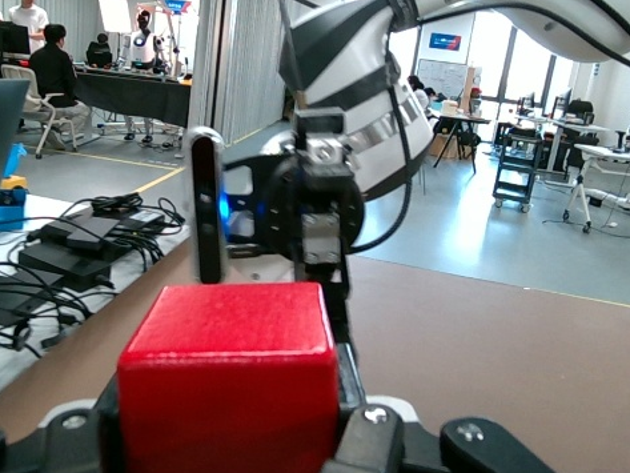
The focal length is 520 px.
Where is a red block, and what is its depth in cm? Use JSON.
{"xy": [229, 367], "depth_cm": 11.2}
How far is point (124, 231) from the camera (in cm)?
117.9
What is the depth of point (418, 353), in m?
0.928
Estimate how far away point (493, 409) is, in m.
0.789
